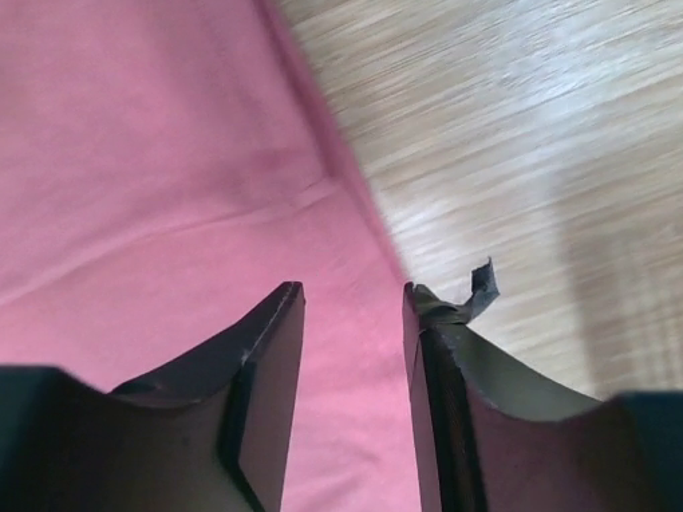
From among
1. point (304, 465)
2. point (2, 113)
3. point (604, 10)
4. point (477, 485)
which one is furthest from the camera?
point (304, 465)

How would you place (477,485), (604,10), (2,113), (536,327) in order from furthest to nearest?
1. (536,327)
2. (2,113)
3. (604,10)
4. (477,485)

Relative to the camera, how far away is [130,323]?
0.21m

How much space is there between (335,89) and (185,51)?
45 millimetres

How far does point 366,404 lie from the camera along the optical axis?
0.22 m

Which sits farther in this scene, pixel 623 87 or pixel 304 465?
pixel 304 465

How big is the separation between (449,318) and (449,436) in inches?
1.40

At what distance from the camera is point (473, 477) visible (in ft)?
0.22

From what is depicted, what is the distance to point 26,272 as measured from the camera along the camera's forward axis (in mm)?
197

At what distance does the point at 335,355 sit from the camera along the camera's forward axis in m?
0.21

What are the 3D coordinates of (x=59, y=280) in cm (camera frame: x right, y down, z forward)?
(-10.4, 0.9, 19.8)

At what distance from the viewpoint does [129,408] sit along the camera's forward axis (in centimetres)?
4.4

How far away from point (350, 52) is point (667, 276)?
13.8 centimetres

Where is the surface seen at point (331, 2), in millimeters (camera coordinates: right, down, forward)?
(-3, -72, 144)

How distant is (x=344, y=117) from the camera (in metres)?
0.16

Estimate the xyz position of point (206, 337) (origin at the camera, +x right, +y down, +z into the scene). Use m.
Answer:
(-0.052, 0.031, 0.208)

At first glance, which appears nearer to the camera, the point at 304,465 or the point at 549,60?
the point at 549,60

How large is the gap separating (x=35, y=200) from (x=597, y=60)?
0.19 meters

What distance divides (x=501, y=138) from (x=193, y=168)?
10.0 centimetres

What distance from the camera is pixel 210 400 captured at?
0.07 meters

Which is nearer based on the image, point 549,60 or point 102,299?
point 549,60

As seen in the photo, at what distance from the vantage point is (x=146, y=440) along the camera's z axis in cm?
4.9

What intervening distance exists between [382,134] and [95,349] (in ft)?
0.47
